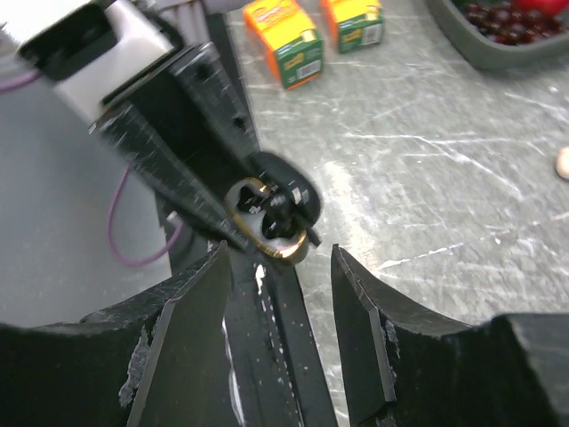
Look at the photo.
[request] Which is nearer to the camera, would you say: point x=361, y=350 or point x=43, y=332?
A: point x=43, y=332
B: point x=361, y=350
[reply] A
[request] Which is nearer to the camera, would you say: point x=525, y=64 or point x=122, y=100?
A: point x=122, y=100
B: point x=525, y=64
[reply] A
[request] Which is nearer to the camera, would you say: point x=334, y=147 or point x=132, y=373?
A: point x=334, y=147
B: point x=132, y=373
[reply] B
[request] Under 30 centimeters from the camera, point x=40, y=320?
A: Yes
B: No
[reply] B
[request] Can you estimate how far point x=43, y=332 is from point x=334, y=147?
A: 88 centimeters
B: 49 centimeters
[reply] B
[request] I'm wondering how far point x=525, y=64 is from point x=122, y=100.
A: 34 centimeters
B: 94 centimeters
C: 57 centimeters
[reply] C
